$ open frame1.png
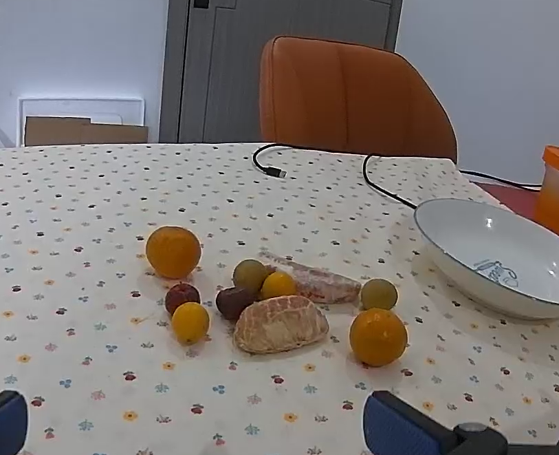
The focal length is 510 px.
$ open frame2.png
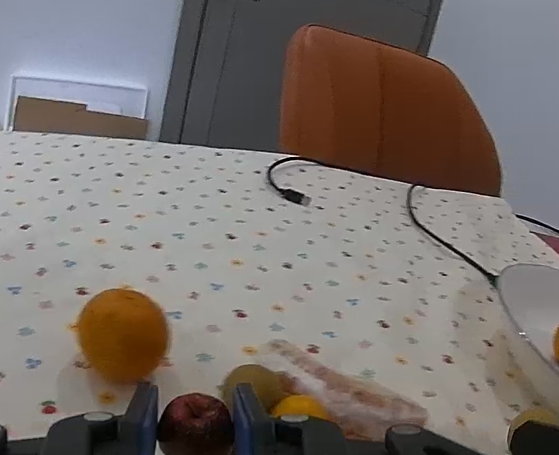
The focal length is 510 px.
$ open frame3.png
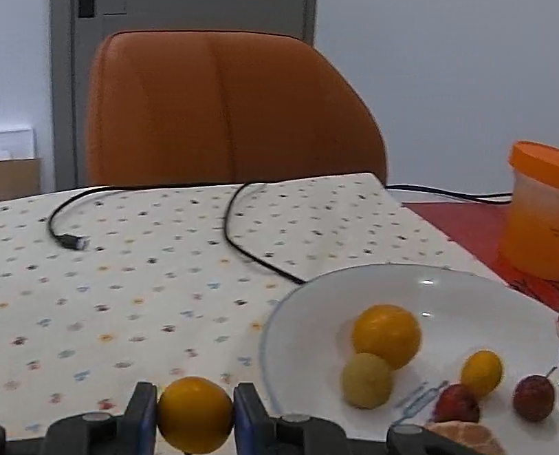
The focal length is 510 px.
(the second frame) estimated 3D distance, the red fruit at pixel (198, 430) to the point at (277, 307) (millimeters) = 185
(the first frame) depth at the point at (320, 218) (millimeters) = 527
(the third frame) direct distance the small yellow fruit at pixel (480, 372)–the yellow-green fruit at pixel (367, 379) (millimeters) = 69
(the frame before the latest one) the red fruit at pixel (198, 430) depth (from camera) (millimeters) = 117
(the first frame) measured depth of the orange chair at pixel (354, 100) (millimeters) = 950
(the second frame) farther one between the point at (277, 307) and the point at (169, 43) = point at (169, 43)
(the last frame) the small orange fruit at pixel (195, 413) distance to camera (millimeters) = 123
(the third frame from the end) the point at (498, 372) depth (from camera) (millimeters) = 345
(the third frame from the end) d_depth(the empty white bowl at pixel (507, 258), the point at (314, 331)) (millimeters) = 178
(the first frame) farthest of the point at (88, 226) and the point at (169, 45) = point at (169, 45)
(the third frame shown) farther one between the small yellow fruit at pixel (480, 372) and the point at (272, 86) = point at (272, 86)
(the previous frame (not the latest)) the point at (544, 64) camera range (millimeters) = 1224
